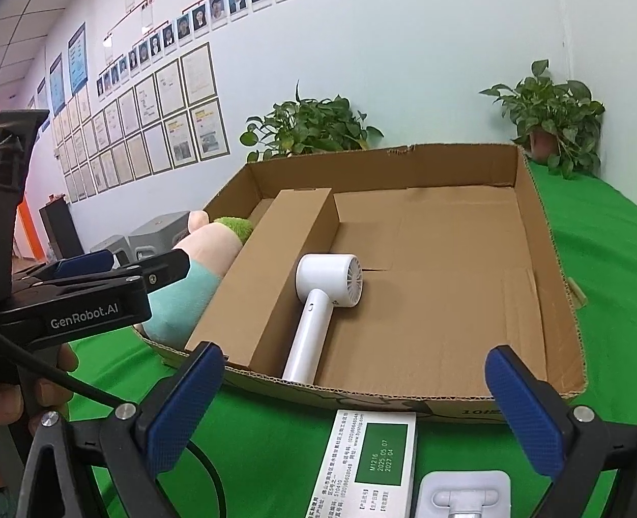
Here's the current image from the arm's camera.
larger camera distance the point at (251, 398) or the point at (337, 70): the point at (337, 70)
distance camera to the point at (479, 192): 0.40 m
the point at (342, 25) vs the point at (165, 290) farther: the point at (342, 25)
